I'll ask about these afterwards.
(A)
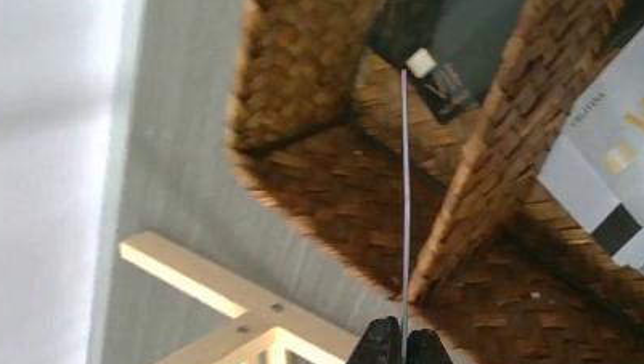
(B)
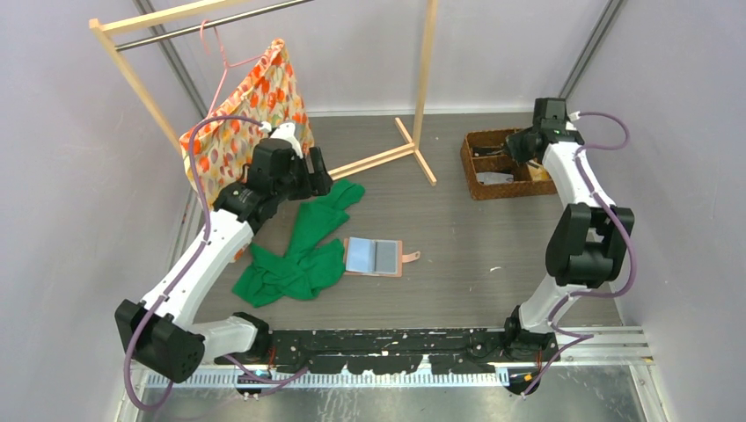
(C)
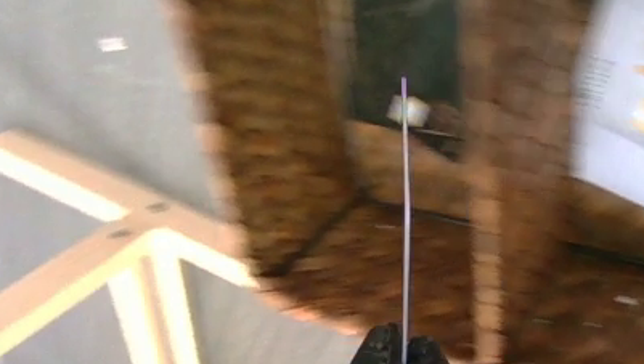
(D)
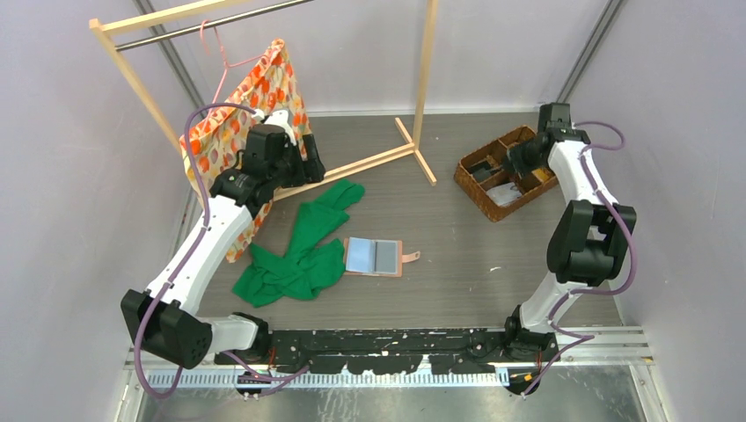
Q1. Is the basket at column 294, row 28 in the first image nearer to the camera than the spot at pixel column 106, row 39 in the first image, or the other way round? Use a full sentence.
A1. Of the spot at pixel column 106, row 39 in the first image and the basket at column 294, row 28 in the first image, the lower depth value goes to the basket at column 294, row 28 in the first image.

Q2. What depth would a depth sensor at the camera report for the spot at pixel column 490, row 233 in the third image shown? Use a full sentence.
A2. The z-distance from the camera to the spot at pixel column 490, row 233 in the third image shown is 18.5 centimeters.

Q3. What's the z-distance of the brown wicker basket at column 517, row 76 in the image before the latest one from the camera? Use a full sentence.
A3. The brown wicker basket at column 517, row 76 in the image before the latest one is at a depth of 17.7 centimeters.

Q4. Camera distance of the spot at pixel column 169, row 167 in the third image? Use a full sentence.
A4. In camera coordinates, the spot at pixel column 169, row 167 in the third image has a depth of 39.3 centimeters.

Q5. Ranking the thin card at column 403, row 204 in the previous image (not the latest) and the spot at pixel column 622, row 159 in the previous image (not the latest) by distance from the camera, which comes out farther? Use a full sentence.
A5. Of the thin card at column 403, row 204 in the previous image (not the latest) and the spot at pixel column 622, row 159 in the previous image (not the latest), the one farther from the camera is the thin card at column 403, row 204 in the previous image (not the latest).

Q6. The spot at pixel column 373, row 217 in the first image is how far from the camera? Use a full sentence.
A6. From where the picture was taken, the spot at pixel column 373, row 217 in the first image is about 28.3 centimeters away.

